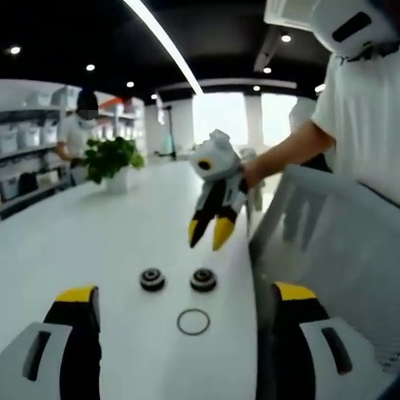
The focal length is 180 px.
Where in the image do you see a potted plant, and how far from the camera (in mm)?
(112, 158), 764 mm

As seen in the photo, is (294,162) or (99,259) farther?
(294,162)

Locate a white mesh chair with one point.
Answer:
(341, 249)

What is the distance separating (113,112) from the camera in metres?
3.003

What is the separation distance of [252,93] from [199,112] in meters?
1.765

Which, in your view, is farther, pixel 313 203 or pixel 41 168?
pixel 41 168

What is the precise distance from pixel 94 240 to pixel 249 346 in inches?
16.64

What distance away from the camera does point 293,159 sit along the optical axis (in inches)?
13.83

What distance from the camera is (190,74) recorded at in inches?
122.89

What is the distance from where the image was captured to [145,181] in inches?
40.86

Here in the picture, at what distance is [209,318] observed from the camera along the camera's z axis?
201 millimetres

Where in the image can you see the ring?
(194, 322)

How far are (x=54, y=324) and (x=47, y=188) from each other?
252.3 cm

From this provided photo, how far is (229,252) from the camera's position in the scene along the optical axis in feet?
1.153

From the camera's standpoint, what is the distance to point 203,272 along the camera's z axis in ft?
0.872

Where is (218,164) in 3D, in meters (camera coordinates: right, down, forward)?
(0.030, -0.058, 0.288)

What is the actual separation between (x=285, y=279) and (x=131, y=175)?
4.332 ft

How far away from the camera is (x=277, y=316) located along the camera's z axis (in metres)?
0.077

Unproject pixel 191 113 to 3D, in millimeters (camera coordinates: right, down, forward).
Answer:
(-191, -2635, 4973)

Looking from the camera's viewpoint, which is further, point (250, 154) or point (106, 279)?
point (250, 154)
